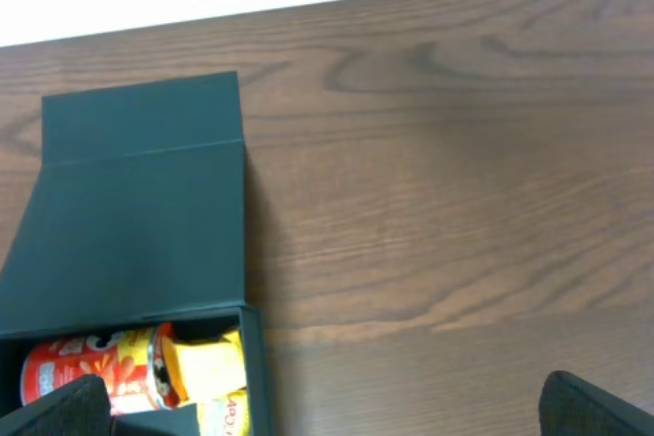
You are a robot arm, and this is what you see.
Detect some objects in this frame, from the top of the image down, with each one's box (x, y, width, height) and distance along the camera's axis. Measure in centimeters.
- red cylindrical can: [21, 324, 163, 90], 32.9 cm
- yellow snack packet: [174, 328, 73, 75], 36.3 cm

